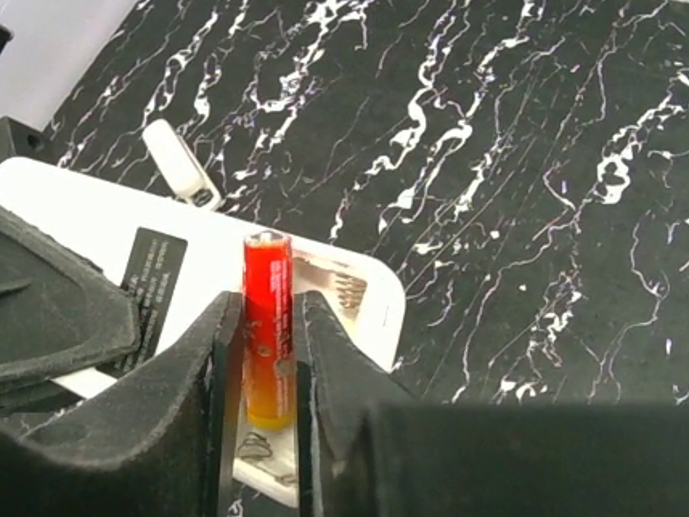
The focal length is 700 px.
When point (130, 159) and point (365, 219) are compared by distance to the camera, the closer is point (365, 219).
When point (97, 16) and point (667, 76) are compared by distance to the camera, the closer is point (667, 76).
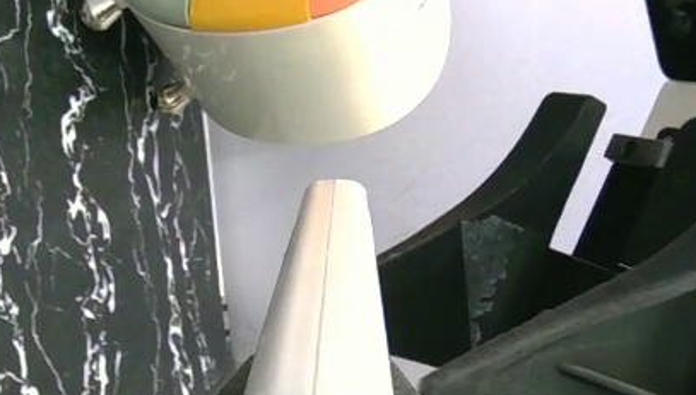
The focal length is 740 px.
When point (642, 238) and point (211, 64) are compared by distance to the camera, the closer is point (642, 238).
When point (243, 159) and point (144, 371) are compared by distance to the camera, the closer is point (144, 371).
